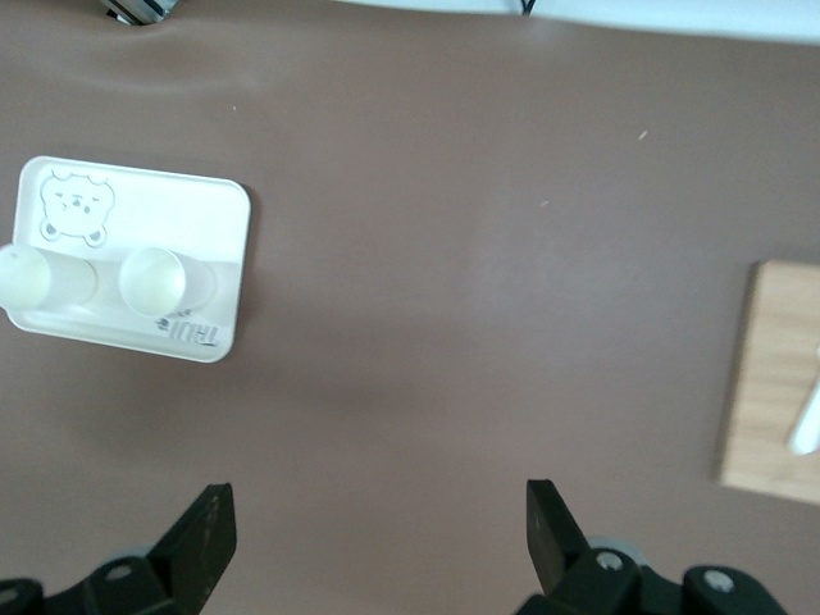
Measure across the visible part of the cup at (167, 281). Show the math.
Physical size ≈ 7.1 cm
Opposite edges: (167, 250), (167, 314)
Size in the image = 314 - 250 = 64 px
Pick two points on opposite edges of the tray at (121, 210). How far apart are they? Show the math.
Physical size ≈ 22.1 cm
Opposite edges: (115, 346), (138, 170)
Size in the image = √((138 - 115)² + (346 - 170)²) = 177 px
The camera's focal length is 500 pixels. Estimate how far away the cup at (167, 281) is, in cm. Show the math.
Depth = focal length · physical size / size in the image = 500 · 7.1 / 64 = 55.5 cm
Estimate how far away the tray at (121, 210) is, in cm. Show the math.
Depth = focal length · physical size / size in the image = 500 · 22.1 / 177 = 62.4 cm
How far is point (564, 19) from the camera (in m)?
0.54
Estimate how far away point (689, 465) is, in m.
0.53
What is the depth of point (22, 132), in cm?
62.8
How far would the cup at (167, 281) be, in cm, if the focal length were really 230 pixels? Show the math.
Depth = focal length · physical size / size in the image = 230 · 7.1 / 64 = 25.5 cm
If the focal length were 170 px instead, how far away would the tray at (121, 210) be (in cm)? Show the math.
Depth = focal length · physical size / size in the image = 170 · 22.1 / 177 = 21.2 cm
